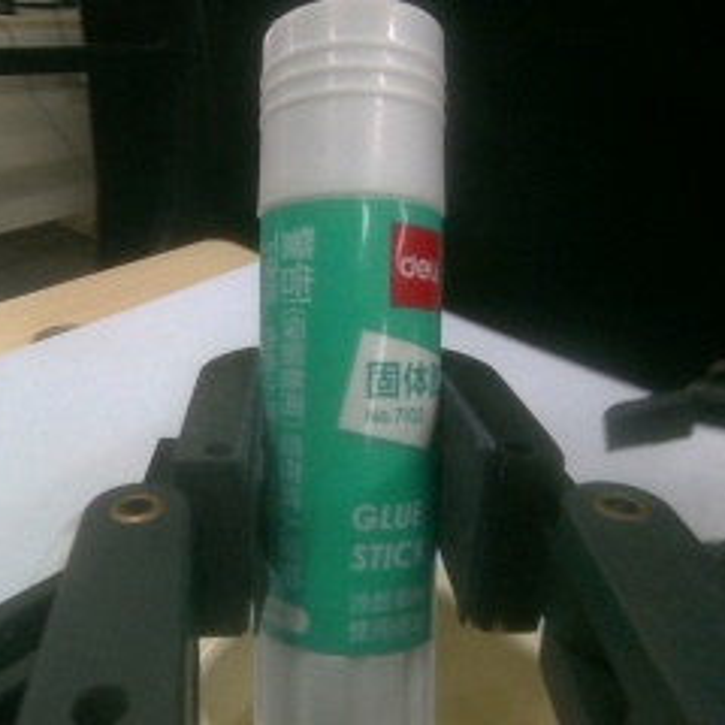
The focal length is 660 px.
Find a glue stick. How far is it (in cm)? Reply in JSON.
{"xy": [351, 77], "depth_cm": 8.6}
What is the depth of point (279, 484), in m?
0.09
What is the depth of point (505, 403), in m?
0.09
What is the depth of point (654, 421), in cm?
31.4
